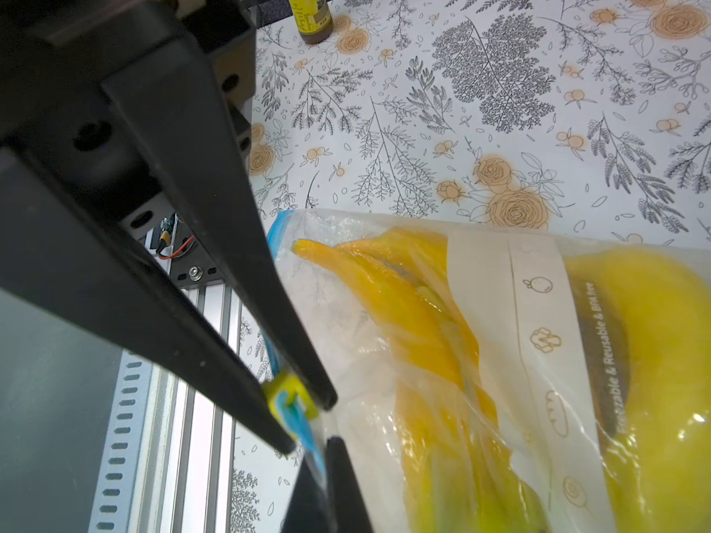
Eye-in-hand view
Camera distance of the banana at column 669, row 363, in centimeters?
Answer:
About 17.2 cm from the camera.
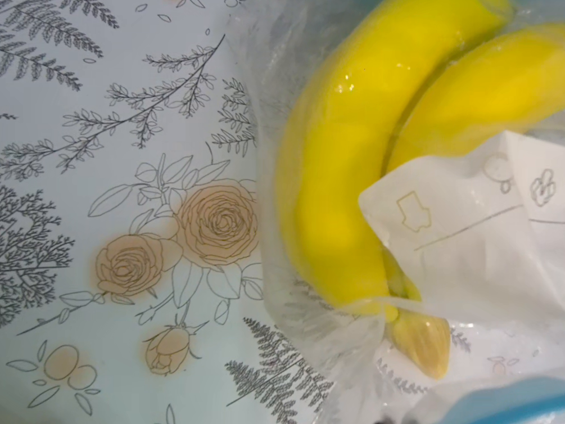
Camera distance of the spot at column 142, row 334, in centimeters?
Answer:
About 18.8 cm from the camera.
